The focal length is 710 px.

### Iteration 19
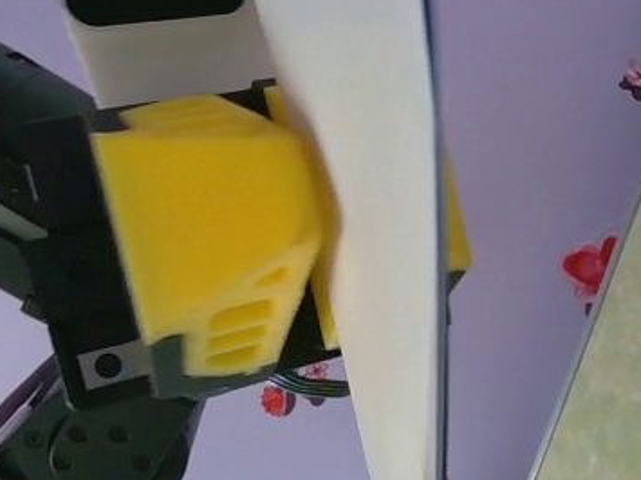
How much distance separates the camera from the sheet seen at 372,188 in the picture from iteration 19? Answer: 9.0cm
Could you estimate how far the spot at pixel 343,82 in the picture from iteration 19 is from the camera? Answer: 8.8cm

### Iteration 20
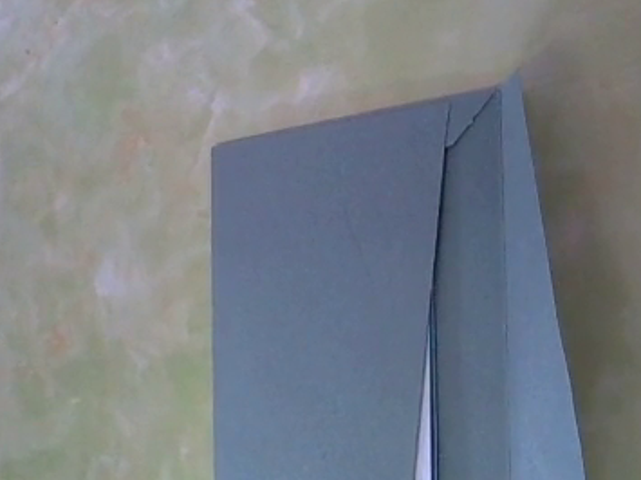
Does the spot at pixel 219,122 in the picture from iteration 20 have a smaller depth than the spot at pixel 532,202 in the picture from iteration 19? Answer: Yep
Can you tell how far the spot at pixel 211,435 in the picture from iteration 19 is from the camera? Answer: 67.6cm
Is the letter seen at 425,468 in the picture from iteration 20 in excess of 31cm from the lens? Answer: Nope
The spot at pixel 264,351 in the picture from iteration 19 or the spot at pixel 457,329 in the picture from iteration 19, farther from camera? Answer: The spot at pixel 457,329 in the picture from iteration 19
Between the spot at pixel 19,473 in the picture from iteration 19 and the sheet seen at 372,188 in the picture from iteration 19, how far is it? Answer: 22.6cm
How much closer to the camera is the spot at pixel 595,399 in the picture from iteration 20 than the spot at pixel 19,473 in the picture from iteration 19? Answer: 9.4cm
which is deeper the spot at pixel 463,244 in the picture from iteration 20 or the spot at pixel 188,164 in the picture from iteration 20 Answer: The spot at pixel 188,164 in the picture from iteration 20
